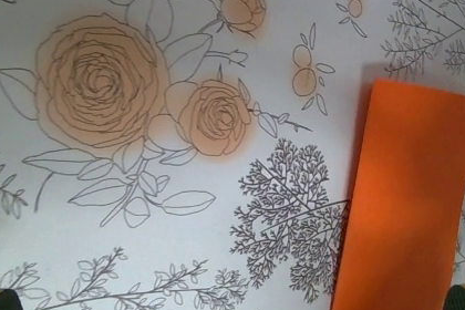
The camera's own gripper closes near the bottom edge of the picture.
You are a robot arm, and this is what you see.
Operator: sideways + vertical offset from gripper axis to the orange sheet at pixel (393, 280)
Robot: Right 8.2 centimeters, down 8.0 centimeters
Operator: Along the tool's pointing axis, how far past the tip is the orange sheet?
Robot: 9.5 centimeters
